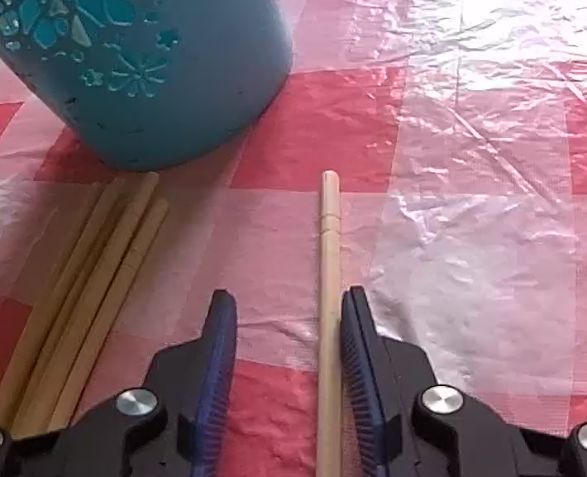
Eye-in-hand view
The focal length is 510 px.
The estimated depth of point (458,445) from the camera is 7 cm.
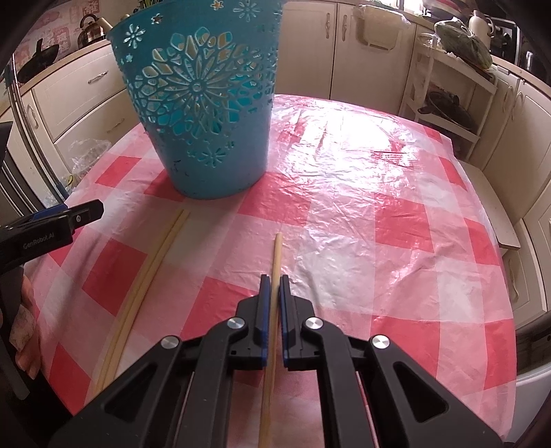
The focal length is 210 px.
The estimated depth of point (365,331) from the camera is 11 cm.
